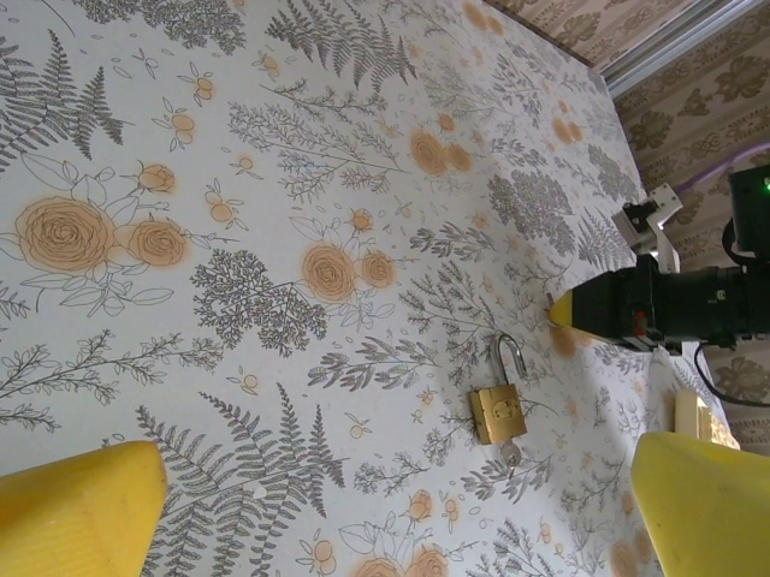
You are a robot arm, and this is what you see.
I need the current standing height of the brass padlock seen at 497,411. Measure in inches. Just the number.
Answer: 0.7
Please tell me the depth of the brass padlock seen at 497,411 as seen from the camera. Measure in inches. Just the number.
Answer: 13.6
